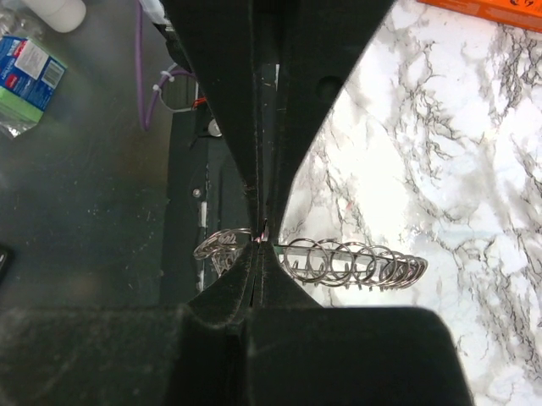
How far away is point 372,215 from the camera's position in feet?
1.33

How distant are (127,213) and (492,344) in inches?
19.04

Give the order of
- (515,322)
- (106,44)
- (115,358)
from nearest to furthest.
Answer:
(115,358)
(515,322)
(106,44)

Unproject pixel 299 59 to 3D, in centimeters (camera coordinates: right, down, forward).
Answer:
(0.7, -3.7, 8.5)

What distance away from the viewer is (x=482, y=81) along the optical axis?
41.9 cm

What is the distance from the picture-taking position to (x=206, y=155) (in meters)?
0.48

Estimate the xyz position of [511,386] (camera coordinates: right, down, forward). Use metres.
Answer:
(0.239, 0.182, 0.329)

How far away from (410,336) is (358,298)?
0.38m

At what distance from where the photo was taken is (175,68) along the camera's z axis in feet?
1.77

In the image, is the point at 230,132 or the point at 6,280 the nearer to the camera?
the point at 230,132

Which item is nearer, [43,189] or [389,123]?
[389,123]

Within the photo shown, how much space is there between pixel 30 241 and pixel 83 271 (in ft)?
0.39

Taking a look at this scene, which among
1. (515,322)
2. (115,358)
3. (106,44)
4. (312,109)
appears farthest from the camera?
(106,44)

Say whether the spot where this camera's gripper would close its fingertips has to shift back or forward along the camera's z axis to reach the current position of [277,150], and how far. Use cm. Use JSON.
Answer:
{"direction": "back", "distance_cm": 3.6}

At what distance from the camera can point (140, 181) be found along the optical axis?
496mm

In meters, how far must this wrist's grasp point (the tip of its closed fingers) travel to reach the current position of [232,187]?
0.32

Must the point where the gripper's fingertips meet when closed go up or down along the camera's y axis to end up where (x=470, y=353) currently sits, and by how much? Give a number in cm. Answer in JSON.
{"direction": "down", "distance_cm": 13.6}

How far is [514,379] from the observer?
33.0 cm

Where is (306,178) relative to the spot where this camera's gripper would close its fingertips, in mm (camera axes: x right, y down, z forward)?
(49, -55, 289)

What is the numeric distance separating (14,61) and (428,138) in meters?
0.63

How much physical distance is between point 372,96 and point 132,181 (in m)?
0.37

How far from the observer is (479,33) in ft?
1.43

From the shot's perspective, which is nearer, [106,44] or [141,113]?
[141,113]

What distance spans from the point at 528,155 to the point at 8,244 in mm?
741

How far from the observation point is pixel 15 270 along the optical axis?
505 millimetres

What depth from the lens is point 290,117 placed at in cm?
10.2

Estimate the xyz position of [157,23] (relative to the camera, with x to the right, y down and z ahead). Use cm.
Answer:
(-13.4, -21.0, 38.1)
